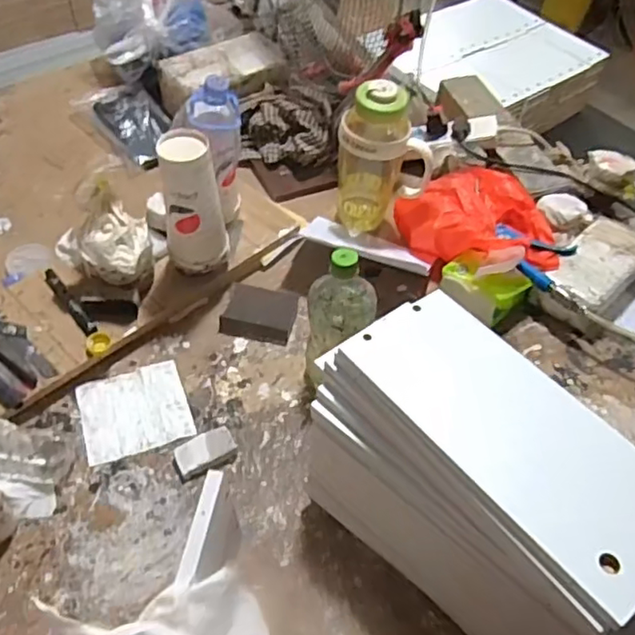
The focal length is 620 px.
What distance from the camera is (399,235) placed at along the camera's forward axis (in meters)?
1.031

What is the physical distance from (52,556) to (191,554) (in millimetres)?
303

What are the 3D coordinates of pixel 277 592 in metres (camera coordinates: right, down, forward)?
(-0.040, 0.279, 0.629)

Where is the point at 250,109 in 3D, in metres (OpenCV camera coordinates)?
(-0.117, -0.365, 1.087)

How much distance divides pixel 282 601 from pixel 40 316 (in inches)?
18.49

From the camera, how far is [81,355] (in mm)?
770

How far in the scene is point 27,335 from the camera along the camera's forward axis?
0.781 meters

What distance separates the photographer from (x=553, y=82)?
232.8cm

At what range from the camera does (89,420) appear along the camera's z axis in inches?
29.46

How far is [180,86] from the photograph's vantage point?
3.432 feet

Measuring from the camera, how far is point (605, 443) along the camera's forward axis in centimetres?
51.1

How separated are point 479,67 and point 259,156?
1724 mm

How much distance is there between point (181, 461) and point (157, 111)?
667mm

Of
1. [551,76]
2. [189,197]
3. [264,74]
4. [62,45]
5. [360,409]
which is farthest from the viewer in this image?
[551,76]

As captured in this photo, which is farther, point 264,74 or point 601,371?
point 264,74

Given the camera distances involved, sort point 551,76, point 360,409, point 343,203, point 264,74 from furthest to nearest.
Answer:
point 551,76, point 264,74, point 343,203, point 360,409

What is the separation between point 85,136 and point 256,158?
29.9 cm

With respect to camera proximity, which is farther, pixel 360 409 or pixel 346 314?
pixel 346 314

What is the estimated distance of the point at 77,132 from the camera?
3.548 feet

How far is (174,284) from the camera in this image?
86.6 cm

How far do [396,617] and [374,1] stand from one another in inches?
63.04

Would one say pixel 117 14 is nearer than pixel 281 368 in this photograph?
No

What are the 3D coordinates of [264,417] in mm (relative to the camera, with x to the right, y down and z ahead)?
(-67, 126, 773)
